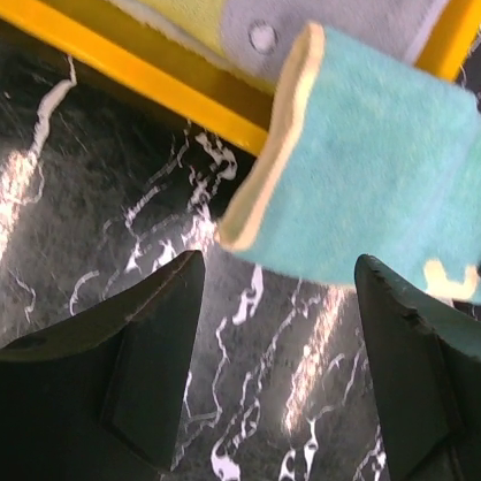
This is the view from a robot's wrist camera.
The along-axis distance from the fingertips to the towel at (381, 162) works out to 75 mm.
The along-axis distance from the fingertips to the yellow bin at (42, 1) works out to 104 mm.
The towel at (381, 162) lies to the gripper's right.
